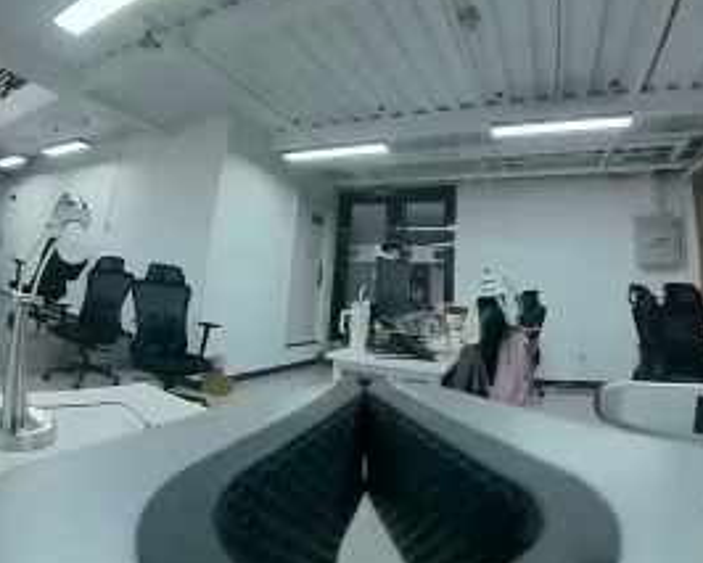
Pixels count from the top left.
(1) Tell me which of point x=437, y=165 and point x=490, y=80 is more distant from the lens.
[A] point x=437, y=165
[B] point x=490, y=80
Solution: [A] point x=437, y=165
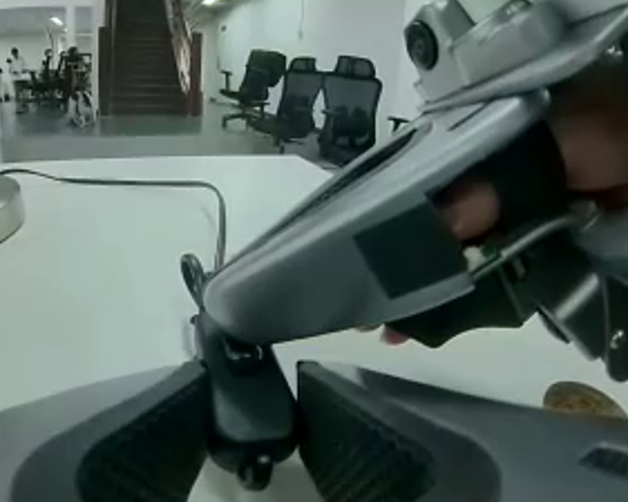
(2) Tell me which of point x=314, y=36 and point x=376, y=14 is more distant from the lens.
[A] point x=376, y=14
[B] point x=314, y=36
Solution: [B] point x=314, y=36
